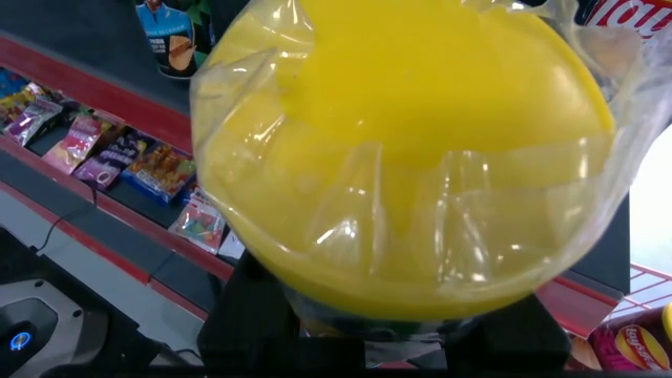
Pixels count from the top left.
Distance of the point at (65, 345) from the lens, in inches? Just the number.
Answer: 12.5
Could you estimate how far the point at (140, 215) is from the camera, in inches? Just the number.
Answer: 30.7
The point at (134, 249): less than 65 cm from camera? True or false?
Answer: false
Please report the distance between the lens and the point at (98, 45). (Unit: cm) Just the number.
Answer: 44.2
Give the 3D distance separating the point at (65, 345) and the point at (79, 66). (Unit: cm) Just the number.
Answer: 31.1
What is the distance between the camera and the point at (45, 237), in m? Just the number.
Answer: 1.230
